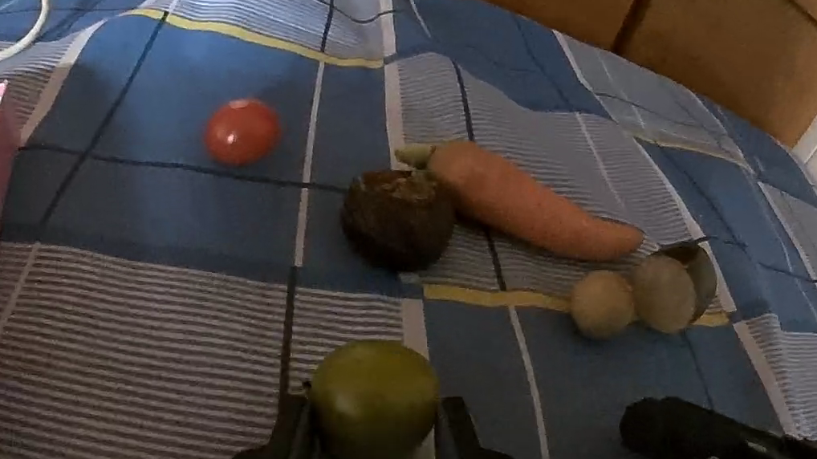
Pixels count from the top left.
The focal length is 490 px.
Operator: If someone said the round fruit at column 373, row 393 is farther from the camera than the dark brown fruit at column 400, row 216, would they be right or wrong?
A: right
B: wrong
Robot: B
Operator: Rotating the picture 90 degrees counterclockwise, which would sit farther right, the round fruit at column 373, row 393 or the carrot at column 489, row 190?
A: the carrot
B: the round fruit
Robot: B
